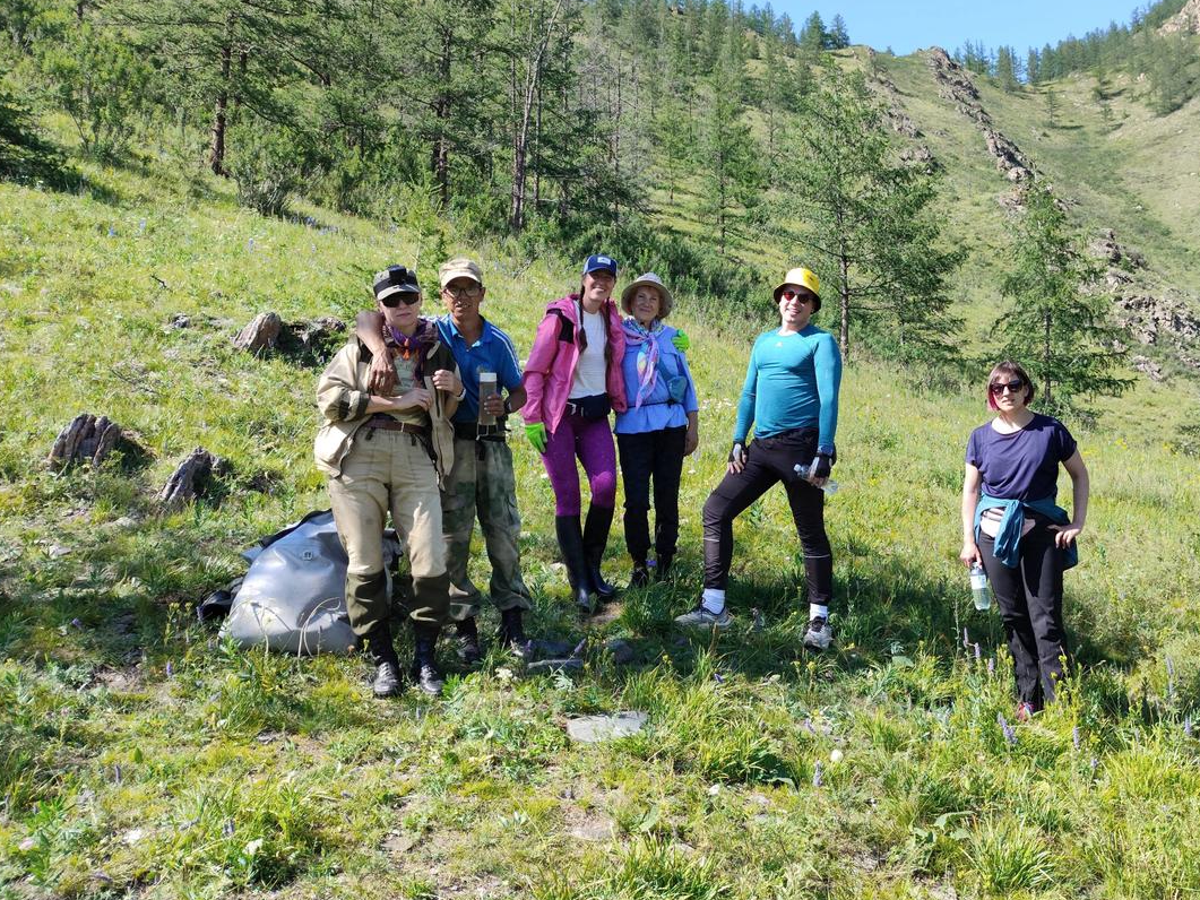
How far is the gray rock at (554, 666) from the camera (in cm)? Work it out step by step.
Edges: (525, 668), (584, 664)
Actual size: about 33.9 cm
Size in pixels = sqrt((584 - 525)^2 + (668 - 664)^2) = 59 px
Focal length: about 720 px
Distance from the camera = focal length * actual size / size in pixels = 720 * 33.9 / 59 = 413.7 cm
